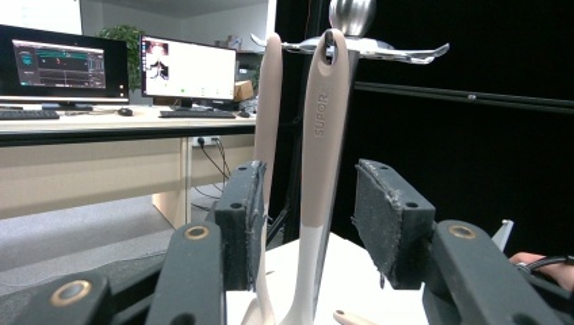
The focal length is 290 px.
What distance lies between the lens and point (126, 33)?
3.523 metres

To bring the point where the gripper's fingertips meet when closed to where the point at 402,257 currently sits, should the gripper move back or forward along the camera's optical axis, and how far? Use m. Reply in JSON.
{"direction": "back", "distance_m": 0.034}

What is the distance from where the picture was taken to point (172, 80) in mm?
1824

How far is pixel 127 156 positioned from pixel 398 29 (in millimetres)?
1418

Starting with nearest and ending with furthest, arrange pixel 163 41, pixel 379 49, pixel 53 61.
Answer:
pixel 379 49
pixel 53 61
pixel 163 41

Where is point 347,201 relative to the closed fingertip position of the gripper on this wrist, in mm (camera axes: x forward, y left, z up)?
(1416, -307, -191)

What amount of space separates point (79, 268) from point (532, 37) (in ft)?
7.067

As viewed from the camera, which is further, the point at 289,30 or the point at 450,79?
the point at 289,30

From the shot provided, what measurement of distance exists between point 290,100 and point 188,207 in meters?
0.916

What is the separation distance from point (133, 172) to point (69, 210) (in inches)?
36.64

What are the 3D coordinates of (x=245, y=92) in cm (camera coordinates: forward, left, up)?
(219.3, 30.3, 52.3)

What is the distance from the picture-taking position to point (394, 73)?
127.8 centimetres

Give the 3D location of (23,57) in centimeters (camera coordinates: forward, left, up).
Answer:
(140.0, 126.1, 50.5)

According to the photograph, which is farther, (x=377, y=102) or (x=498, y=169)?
(x=377, y=102)

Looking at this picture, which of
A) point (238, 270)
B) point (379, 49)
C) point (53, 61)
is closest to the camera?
point (238, 270)

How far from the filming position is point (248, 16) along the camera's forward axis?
5327 mm

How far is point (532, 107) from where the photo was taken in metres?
0.935

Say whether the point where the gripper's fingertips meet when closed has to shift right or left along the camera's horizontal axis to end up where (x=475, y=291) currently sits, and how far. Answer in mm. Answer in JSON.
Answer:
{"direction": "right", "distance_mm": 24}

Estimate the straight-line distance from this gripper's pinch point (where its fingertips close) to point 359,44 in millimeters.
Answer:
108

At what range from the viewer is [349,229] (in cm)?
154.0

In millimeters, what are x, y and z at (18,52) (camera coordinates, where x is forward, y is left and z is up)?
(1383, 1270, 525)

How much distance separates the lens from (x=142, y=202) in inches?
89.72

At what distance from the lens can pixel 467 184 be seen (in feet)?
3.640

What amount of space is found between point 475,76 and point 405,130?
0.321m

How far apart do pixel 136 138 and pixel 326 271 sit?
0.806 m

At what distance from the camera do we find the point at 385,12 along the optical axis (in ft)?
4.175
